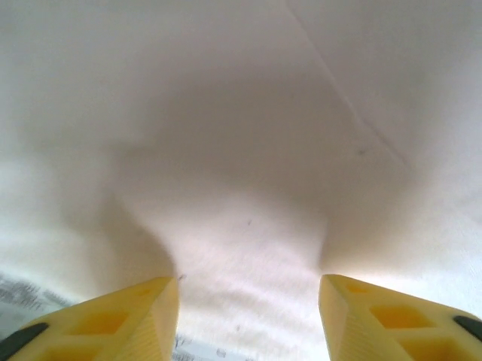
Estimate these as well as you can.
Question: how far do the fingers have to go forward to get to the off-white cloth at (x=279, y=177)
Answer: 0.006 meters

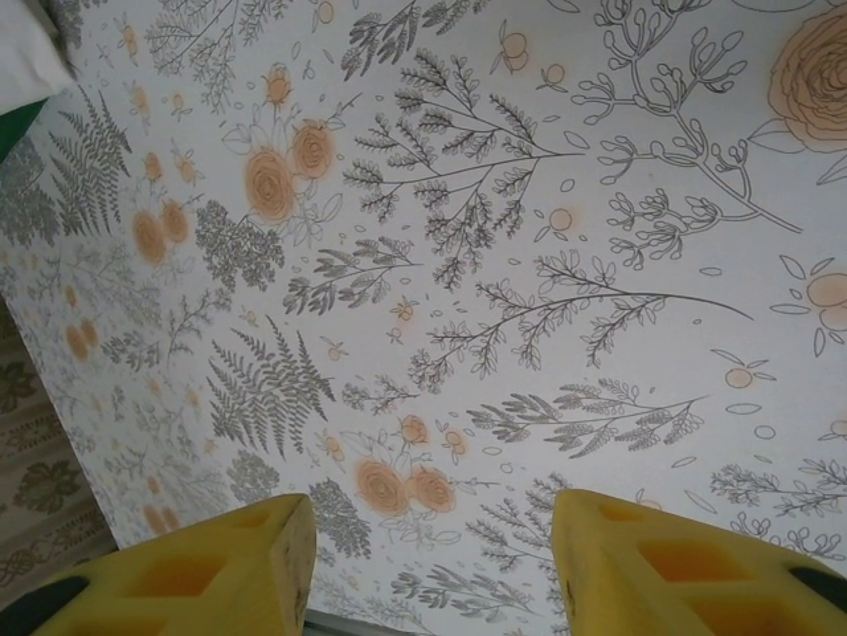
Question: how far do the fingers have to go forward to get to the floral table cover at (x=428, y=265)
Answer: 0.169 meters

